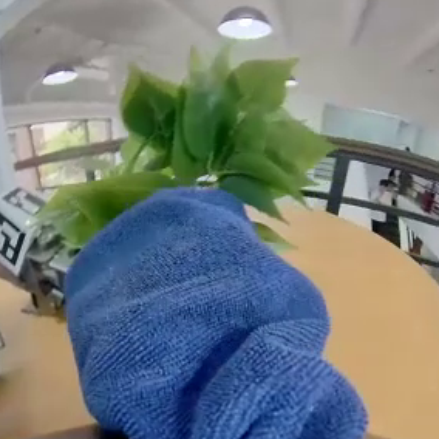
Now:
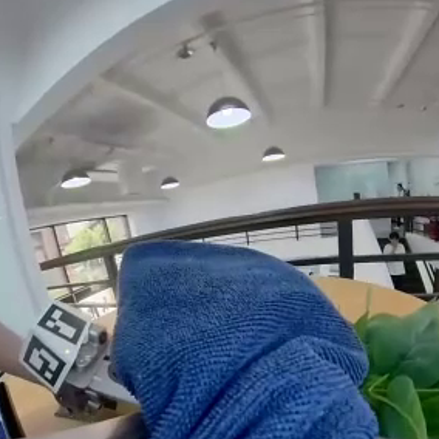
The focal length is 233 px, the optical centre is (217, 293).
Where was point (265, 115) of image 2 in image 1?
[285, 34]
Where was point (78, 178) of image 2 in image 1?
[63, 73]
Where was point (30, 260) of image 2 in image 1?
[3, 158]
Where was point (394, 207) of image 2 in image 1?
[396, 159]
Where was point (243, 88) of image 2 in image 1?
[268, 2]
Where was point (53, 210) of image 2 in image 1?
[31, 108]
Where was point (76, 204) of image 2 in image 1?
[57, 102]
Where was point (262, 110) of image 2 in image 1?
[283, 29]
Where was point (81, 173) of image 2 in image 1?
[67, 68]
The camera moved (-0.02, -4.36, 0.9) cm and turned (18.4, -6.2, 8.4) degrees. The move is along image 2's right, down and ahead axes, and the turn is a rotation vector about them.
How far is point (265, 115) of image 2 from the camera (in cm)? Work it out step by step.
Match in image 1: (285, 34)
Lens distortion: too large to triangulate
Depth by eye ≈ 479.6 cm
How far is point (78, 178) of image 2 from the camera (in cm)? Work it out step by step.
Match in image 1: (63, 73)
Lens distortion: too large to triangulate
Depth by eye ≈ 327.5 cm
